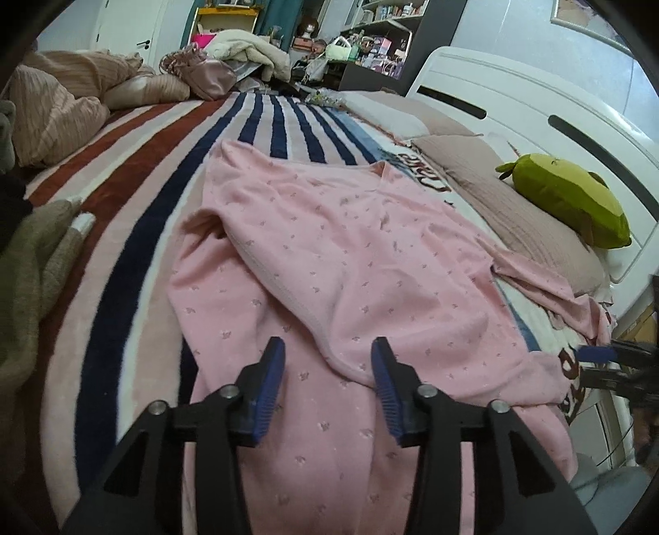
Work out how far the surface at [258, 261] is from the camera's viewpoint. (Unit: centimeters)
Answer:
16.0 cm
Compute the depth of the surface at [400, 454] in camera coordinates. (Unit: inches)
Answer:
4.4 in
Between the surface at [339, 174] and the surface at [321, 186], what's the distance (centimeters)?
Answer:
10.5 cm
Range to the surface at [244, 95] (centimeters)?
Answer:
78.4 cm
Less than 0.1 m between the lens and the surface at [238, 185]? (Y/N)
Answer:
N
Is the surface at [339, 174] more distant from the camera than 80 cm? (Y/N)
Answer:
N
